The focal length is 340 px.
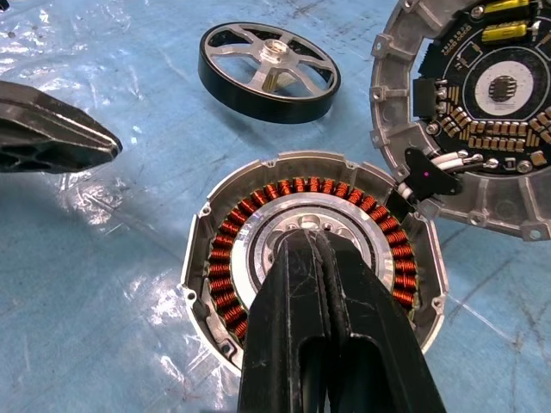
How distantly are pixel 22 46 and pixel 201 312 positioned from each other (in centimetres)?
26.8

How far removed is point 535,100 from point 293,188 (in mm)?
87

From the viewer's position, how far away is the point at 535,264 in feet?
0.50

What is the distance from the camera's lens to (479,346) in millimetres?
135

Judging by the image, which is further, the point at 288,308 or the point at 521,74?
the point at 521,74

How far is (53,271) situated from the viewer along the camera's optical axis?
157 mm

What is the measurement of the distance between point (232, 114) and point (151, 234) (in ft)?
0.29

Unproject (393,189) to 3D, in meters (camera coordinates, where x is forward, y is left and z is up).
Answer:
(0.137, -0.049, 0.008)

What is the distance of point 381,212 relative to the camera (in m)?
0.14

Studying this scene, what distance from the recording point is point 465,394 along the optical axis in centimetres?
12.6

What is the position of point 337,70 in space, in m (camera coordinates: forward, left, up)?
(0.207, -0.039, 0.085)

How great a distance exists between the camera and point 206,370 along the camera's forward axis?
13.4cm

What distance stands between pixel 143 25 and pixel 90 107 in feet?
0.32

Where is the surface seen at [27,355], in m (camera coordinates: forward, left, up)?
(0.138, 0.100, -0.059)

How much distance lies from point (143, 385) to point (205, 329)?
46 millimetres

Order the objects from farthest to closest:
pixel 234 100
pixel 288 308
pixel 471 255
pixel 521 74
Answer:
pixel 234 100 > pixel 471 255 > pixel 521 74 > pixel 288 308

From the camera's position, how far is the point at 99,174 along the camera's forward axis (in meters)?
0.19

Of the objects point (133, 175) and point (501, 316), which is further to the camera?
point (133, 175)

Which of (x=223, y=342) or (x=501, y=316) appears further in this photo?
(x=501, y=316)

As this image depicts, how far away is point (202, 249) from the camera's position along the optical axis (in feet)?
0.43

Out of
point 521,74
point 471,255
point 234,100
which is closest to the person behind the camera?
point 521,74

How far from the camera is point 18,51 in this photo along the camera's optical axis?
0.827ft

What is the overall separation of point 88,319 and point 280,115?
132 millimetres
